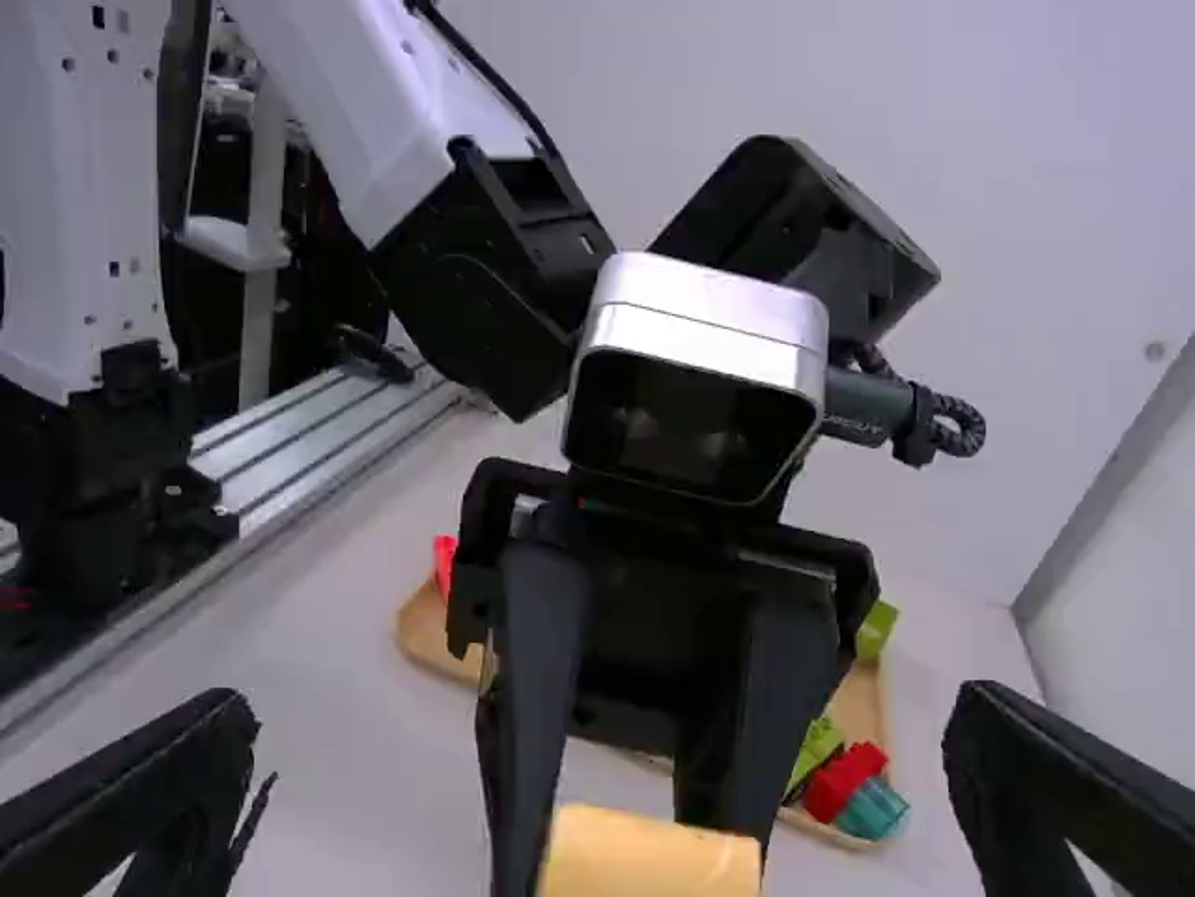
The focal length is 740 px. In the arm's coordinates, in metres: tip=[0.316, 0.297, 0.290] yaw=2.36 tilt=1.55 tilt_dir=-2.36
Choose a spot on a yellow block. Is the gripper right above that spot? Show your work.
Yellow block: pixel (604, 851)
Going straight down, the gripper lands at: (556, 848)
Error right in the image ~ 0.007 m
Error up in the image ~ 0.000 m
Image right, in the arm's axes = (cos(yaw), sin(yaw)) = (cos(2.36), sin(2.36)) = (-0.710, 0.704)
Image up, in the arm's axes = (-sin(yaw), cos(yaw)) = (-0.704, -0.710)
Move = error right * image right + error up * image up = 0.007 * (-0.710, 0.704) + 0.000 * (-0.704, -0.710) = (-0.005, 0.005) m
Target = tip + move = (0.316, 0.297) + (-0.005, 0.005) = (0.311, 0.302) m
Distance to move = sqrt((-0.005)**2 + 0.005**2) = 0.007 m
Lined up (within 0.02 m)? 0.007 < 0.02, so yes
